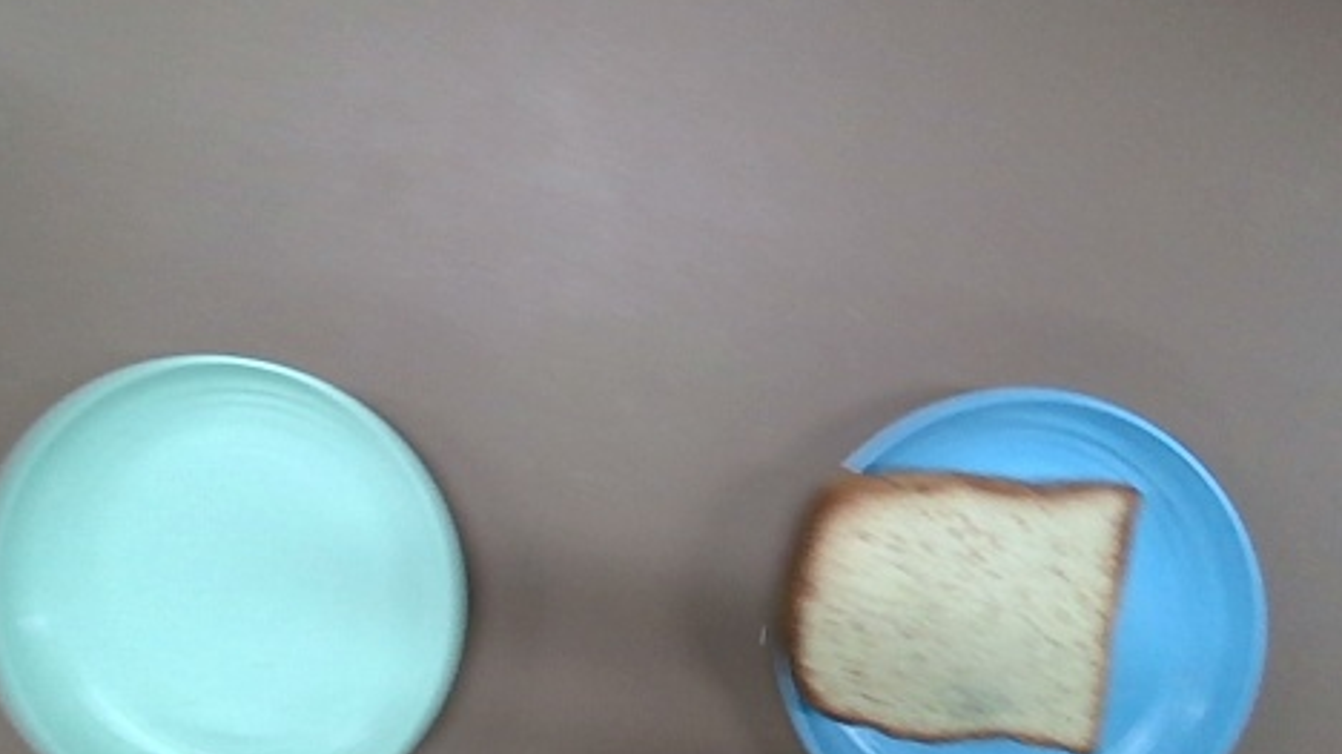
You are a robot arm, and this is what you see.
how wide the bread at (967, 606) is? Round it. Just about 13 centimetres.
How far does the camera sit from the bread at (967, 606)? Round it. Estimated at 45 centimetres.
